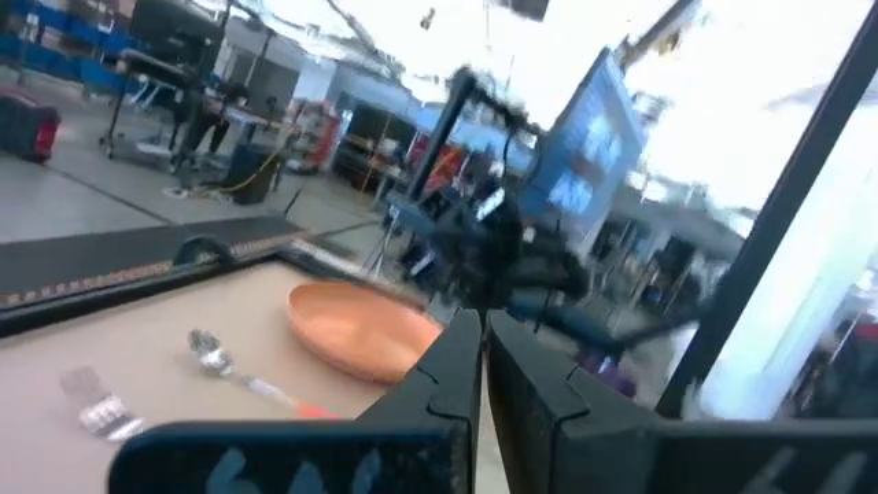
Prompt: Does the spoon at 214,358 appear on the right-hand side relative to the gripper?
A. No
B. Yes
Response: A

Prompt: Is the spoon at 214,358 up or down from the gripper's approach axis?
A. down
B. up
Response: A

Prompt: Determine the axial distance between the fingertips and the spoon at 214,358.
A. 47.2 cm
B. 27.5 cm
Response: B

